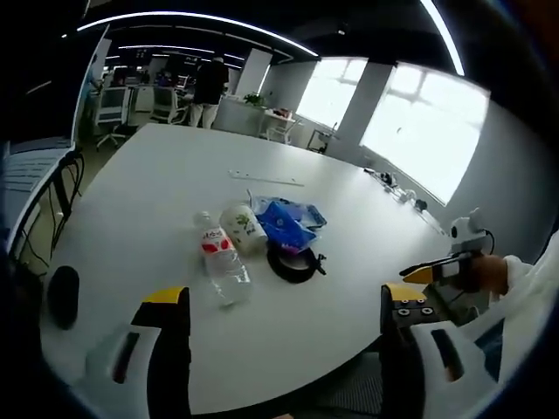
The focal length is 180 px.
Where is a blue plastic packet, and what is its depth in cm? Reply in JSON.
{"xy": [288, 223], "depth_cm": 40.2}
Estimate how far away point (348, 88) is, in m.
2.95
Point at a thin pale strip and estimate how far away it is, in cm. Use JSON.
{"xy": [266, 179], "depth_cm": 65.7}
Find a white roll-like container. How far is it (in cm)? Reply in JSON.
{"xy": [242, 227], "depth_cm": 32.5}
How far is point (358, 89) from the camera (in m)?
2.65
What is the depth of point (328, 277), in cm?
36.6
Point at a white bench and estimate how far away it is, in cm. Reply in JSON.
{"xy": [157, 192], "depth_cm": 37.8}
